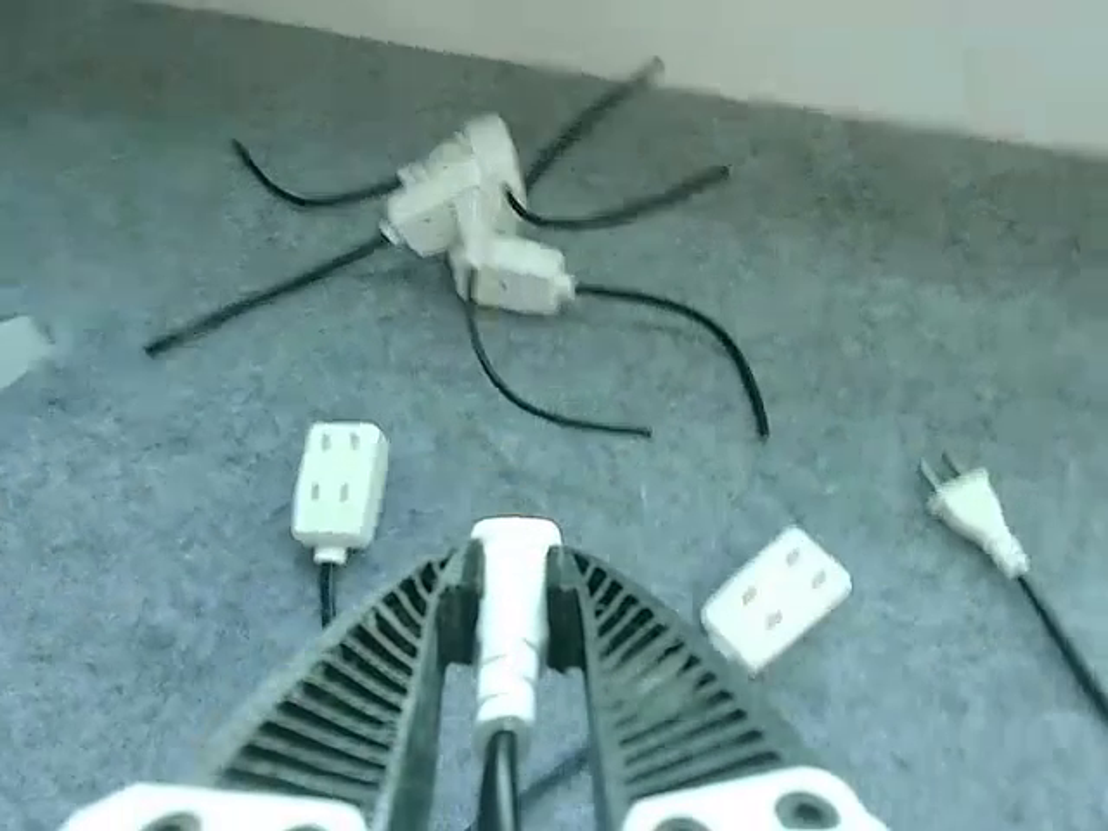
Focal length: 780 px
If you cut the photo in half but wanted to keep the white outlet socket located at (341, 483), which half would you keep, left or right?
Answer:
Left.
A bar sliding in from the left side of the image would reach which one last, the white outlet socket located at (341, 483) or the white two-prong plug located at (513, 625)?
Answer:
The white two-prong plug.
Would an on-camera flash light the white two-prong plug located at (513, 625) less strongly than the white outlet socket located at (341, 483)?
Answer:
No.
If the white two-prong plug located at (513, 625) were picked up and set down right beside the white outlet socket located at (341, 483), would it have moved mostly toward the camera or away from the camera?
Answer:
Away from the camera.
